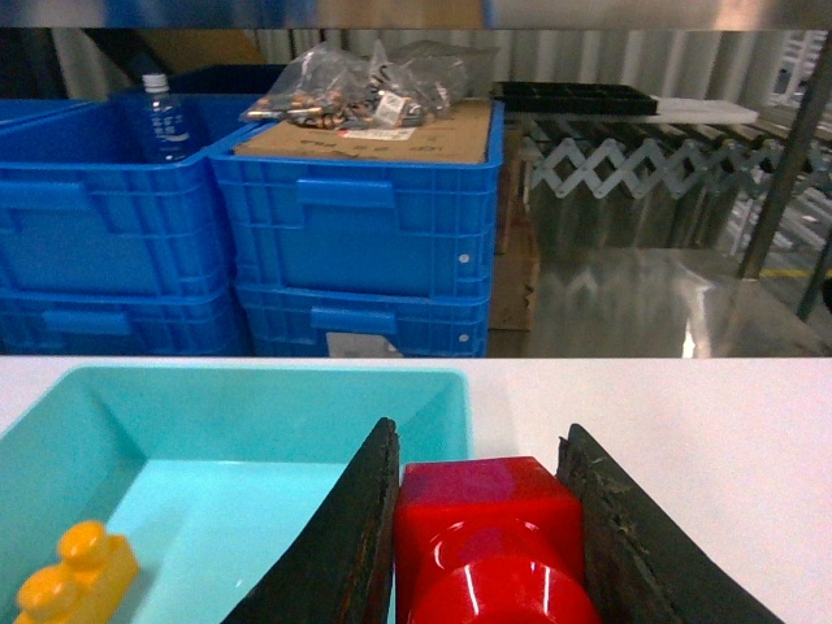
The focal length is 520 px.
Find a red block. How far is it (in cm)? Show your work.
Position in the image: (489, 536)
Edges: (395, 540), (581, 540)
Size in the image = 581 − 395 = 186 px
Real size ≈ 3.1 cm
Distance = focal length × real size / size in the image = 520 × 3.1 / 186 = 8.7 cm
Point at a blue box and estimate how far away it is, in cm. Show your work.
Position in the image: (319, 224)
Edges: (232, 227), (496, 200)
Size in the image = √((496 − 232)² + (227 − 200)²) = 265 px
Real size ≈ 30.3 cm
Distance = focal length × real size / size in the image = 520 × 30.3 / 265 = 59.5 cm
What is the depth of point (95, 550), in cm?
32.0
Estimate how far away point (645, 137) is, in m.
1.431
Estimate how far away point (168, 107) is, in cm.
82.0
